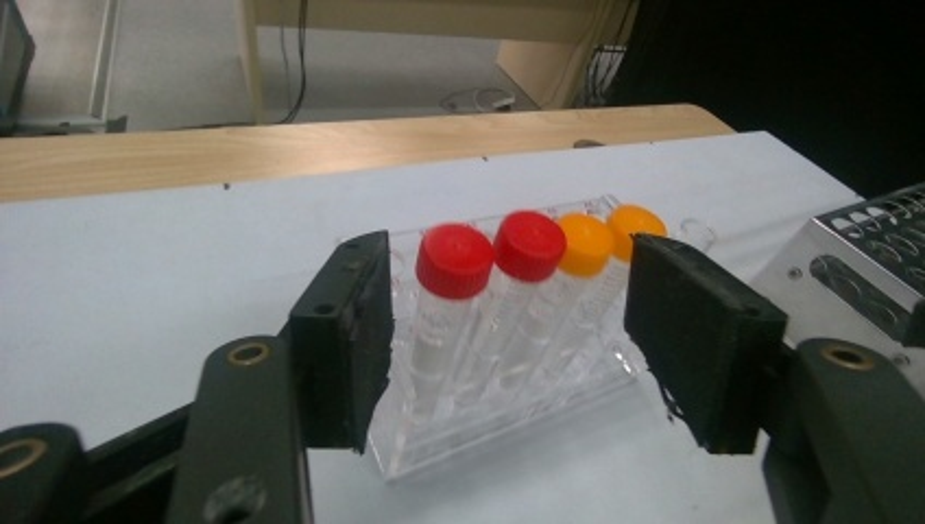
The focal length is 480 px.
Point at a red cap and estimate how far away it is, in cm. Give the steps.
Position in the image: (454, 256)
Edge pixels: (454, 223), (454, 298)
Apparent span = 298 − 223 = 75 px
Physical span ≈ 2.1 cm
Distance from the camera = focal length × physical span / apparent span = 480 × 2.1 / 75 = 13.4 cm
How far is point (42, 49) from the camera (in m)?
1.615
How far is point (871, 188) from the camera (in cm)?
94.3
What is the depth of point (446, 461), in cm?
21.6
